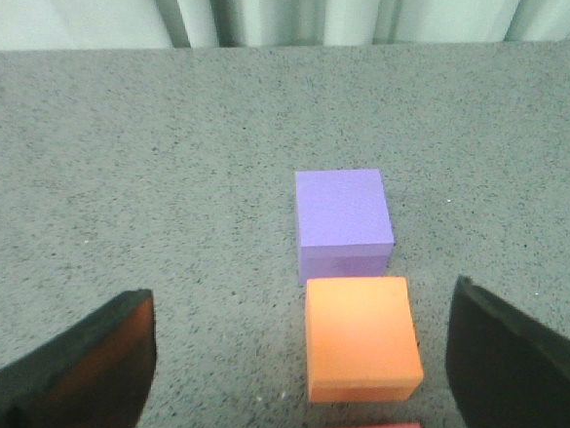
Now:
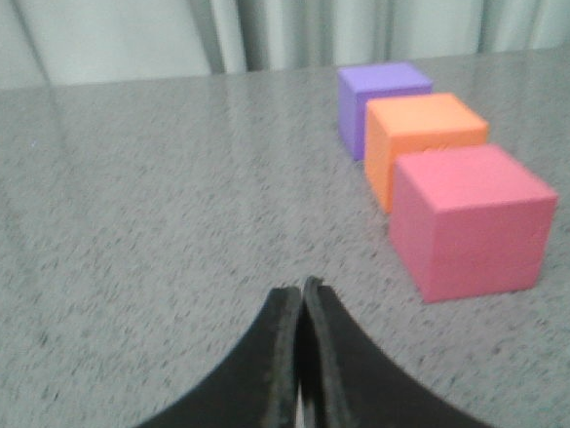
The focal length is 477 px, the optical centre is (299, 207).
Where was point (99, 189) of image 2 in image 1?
[17, 307]
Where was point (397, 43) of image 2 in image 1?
[405, 16]
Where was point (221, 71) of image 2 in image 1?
[185, 45]
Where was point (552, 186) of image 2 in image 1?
hidden
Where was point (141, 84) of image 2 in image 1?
[83, 65]
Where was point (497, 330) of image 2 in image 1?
out of view
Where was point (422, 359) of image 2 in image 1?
out of view
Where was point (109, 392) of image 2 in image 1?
out of view
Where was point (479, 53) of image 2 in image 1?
[504, 40]
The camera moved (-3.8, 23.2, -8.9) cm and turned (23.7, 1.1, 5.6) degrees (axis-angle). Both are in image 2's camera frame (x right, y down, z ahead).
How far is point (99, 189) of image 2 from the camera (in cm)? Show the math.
In image 1: (17, 307)
Lens distortion: small
Corrected for the turn = (17, 307) rotated by (-23.7, -1.1, -5.6) degrees = (-35, 589)
Parallax in y = 589 - 189 = 400 px
Pixels from centre = 589 - 207 = 382 px
Depth = (focal length * move down - pixels from centre * move ahead) / parallax = (477 * 23.2 - 382 * (-8.9)) / 400 = (11066.4 - (-3399.8)) / 400 = 14466.2 / 400 = 36.2 cm
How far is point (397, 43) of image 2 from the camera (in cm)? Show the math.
In image 1: (405, 16)
Lens distortion: small
Corrected for the turn = (405, 16) rotated by (-23.7, -1.1, -5.6) degrees = (379, 215)
Parallax in y = 215 - 43 = 172 px
Pixels from centre = 215 - 207 = 8 px
Depth = (focal length * move down - pixels from centre * move ahead) / parallax = (477 * 23.2 - 8 * (-8.9)) / 172 = (11066.4 - (-71.2)) / 172 = 11137.6 / 172 = 64.8 cm
